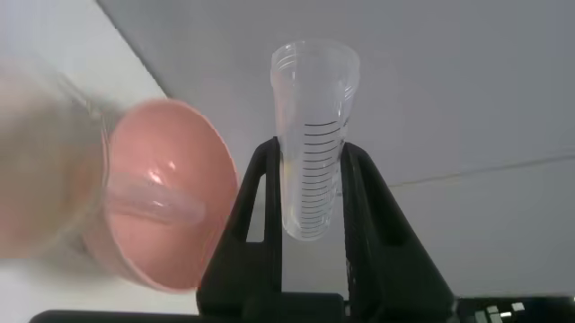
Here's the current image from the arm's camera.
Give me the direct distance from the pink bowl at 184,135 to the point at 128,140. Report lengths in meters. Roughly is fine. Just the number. 0.05
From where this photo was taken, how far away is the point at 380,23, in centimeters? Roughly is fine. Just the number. 25
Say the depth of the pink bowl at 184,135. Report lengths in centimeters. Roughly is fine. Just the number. 26
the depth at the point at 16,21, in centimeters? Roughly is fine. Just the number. 20
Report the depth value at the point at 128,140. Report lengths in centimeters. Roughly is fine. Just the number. 23
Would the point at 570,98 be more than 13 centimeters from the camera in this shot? yes
